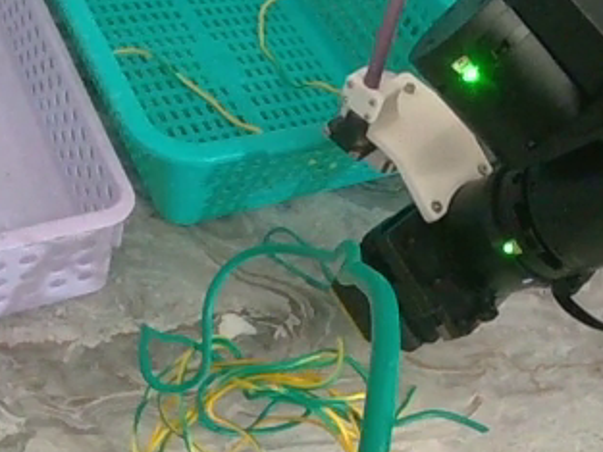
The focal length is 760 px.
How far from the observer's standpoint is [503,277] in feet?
1.065

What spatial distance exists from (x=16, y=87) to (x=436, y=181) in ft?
1.034

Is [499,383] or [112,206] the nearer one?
[112,206]

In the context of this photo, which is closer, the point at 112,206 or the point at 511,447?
the point at 112,206

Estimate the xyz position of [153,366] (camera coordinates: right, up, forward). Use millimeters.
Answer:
(-80, -76, 414)

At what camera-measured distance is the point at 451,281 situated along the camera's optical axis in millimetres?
337

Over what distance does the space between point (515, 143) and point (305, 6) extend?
0.406 m

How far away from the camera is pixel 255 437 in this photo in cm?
40.1

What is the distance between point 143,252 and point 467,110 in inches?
9.74

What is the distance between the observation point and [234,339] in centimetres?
43.7

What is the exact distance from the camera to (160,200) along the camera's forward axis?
0.453m

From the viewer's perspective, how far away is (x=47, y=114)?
47.2 cm

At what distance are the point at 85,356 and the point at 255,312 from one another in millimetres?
99

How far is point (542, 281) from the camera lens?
1.058ft

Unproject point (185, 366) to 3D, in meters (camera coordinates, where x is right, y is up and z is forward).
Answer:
(-0.063, -0.077, 0.417)

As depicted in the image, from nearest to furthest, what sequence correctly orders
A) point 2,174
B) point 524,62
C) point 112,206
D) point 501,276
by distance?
point 524,62 → point 501,276 → point 112,206 → point 2,174

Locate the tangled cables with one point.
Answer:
[226,399]

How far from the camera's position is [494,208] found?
0.307 metres
